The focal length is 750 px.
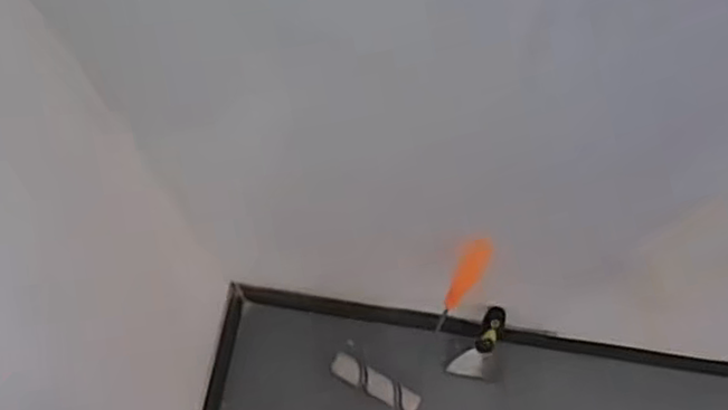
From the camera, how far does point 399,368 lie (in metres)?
1.236

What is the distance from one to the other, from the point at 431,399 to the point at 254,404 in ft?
0.952

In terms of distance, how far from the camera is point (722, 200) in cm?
66.3

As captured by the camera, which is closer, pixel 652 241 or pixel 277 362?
pixel 652 241

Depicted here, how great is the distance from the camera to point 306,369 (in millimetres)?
1241

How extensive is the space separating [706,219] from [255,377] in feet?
2.579

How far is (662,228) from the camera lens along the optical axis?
0.721 meters

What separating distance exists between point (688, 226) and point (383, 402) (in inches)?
26.55

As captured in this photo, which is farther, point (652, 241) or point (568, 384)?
point (568, 384)

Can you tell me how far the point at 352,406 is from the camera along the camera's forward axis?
1238 mm

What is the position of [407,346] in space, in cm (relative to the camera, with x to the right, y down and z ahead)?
(7.2, 23.5, 123.5)

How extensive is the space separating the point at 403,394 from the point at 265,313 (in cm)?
26.4

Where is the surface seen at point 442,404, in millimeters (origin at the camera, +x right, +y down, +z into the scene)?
(128, 327, 1220)

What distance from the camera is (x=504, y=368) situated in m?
1.190

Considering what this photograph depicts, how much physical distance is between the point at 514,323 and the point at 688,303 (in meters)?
0.410

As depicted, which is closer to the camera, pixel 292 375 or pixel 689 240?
pixel 689 240

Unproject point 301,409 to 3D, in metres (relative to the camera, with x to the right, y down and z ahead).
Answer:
(-0.103, 0.338, 1.233)

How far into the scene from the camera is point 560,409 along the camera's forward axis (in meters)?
1.162

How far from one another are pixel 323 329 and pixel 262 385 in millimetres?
137

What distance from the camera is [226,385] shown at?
4.026 ft

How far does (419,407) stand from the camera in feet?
4.024
